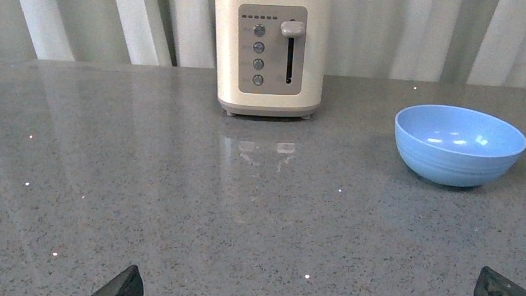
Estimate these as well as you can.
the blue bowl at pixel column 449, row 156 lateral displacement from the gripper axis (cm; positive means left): -17
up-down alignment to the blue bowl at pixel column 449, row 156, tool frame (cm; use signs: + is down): 9
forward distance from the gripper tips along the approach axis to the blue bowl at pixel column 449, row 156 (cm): 27
